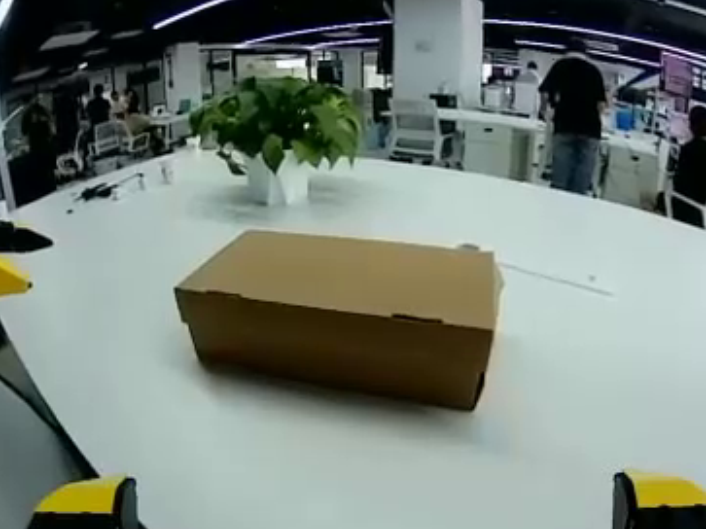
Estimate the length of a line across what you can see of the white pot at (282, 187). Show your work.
Physical span: about 14.0 cm
Edge pixels: (247, 178), (308, 178)
Apparent span = 308 - 247 = 61 px
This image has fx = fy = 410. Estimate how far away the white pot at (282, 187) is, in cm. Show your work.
Distance = focal length * physical span / apparent span = 410 * 14.0 / 61 = 94.1 cm
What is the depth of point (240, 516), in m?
0.261
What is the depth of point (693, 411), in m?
0.323
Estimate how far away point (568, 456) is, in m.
0.301
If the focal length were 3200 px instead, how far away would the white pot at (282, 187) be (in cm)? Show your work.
Distance = focal length * physical span / apparent span = 3200 * 14.0 / 61 = 734.4 cm
